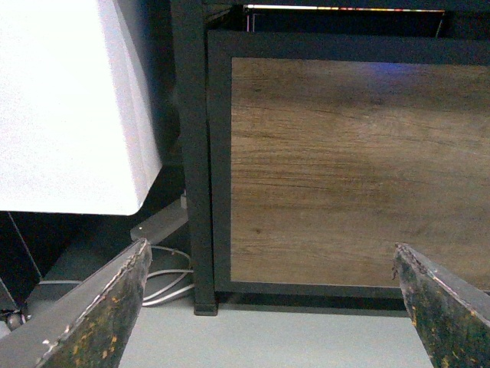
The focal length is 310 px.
lateral correction for the brown wood board seen at <344, 168>:
Right by 13.5 cm.
forward gap from fingertips along the tool axis to the brown wood board seen at <344, 168>:
31.3 cm.
